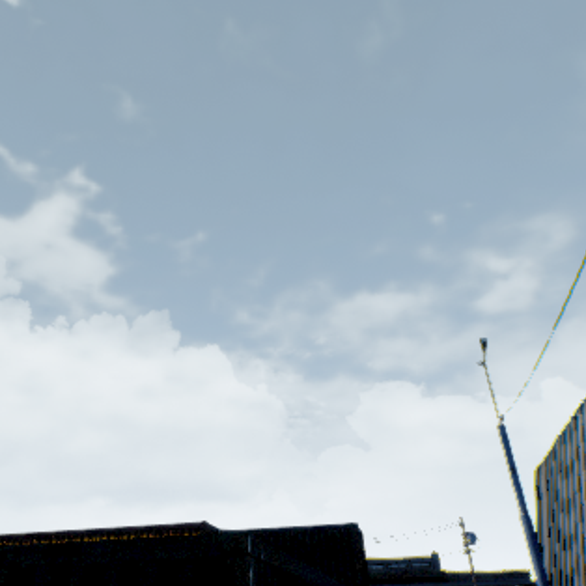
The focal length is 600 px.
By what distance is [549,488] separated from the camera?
38.2 m

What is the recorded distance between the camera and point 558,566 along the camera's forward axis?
112 ft

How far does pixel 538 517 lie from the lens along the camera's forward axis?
1642 inches

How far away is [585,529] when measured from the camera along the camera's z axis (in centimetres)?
2925

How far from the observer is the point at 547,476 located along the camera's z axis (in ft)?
128

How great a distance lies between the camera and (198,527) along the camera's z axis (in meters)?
23.5

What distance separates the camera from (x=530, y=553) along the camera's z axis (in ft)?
60.0
